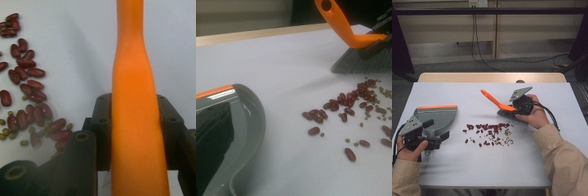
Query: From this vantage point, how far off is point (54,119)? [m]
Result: I'd say 0.148 m.
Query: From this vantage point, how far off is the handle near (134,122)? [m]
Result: I'd say 0.078 m.
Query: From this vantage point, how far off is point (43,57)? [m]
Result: I'd say 0.177 m.
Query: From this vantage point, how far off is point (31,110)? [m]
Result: I'd say 0.150 m.
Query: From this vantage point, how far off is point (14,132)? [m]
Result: I'd say 0.143 m.
